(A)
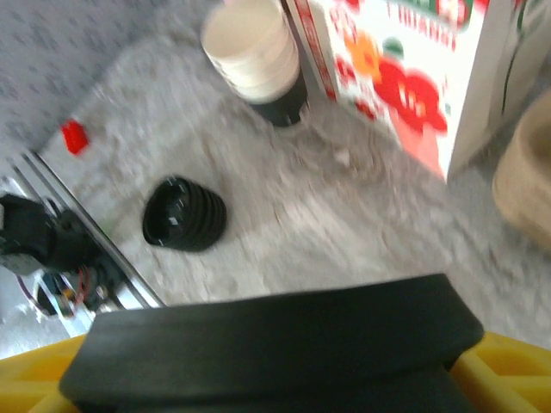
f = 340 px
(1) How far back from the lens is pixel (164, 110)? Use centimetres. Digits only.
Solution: 56.8
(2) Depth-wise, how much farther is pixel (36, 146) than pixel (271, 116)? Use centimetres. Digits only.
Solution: 27.0
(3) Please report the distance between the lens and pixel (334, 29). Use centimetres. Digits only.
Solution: 32.0
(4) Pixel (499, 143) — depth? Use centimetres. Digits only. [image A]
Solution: 36.1
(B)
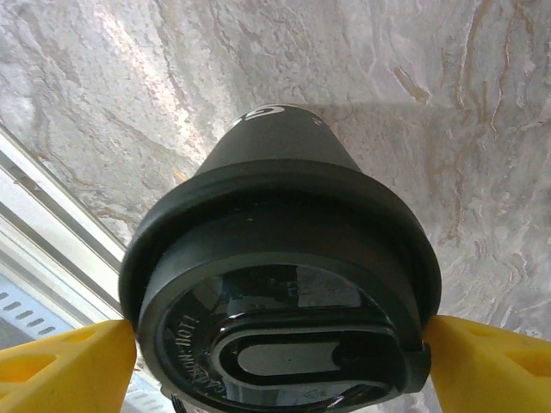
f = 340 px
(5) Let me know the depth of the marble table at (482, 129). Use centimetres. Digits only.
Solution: 17.8
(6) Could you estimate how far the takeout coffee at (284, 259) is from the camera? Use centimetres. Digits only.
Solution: 6.7
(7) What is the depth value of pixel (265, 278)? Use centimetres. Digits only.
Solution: 7.3
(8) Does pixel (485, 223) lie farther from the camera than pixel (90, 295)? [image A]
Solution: no
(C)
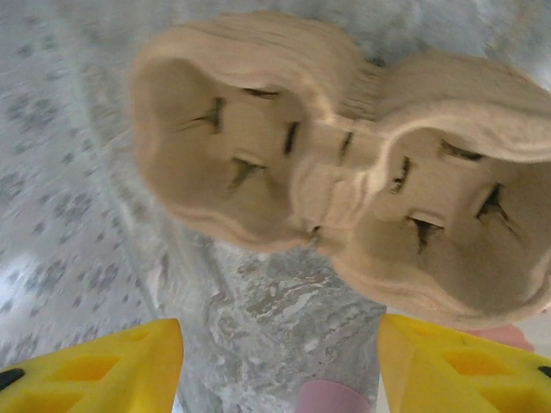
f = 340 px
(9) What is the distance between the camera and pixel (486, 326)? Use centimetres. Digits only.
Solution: 16.1
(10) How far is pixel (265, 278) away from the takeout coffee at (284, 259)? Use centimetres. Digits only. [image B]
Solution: 0.9
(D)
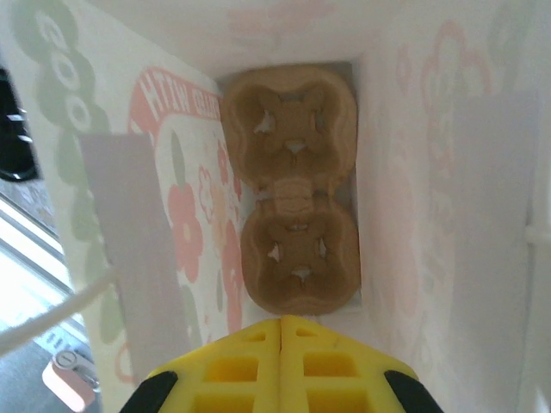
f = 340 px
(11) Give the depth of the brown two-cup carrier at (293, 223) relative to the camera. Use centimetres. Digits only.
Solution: 31.7
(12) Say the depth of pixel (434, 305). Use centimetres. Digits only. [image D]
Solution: 13.8
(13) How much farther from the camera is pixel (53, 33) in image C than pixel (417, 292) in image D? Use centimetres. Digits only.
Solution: 17.9
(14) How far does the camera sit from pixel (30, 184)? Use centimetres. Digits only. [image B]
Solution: 19.9
